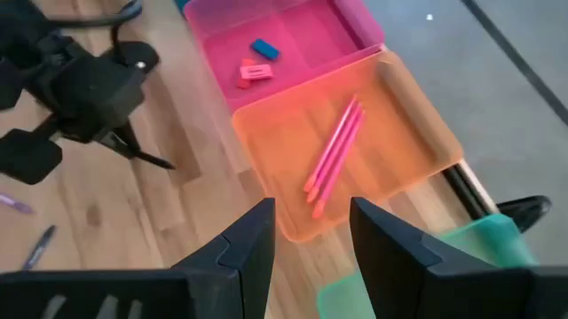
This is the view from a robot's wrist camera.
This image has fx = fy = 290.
required lateral move for the teal bin at pixel 490,238	right
hand move to the blue eraser at pixel 263,48 (inches)	2.2 to the left / 2.5 up / 16.4 forward
the orange bin at pixel 406,146 lateral offset from the fingertips (inches)	6.6 to the right
end effector lateral offset to the pink eraser at pixel 255,72 (inches)	2.6 to the left
the teal bin at pixel 490,238 forward separation from the gripper tips along the approach axis (inches)	8.8
fingertips to the pink eraser at pixel 255,72 along approach axis (inches)	15.0
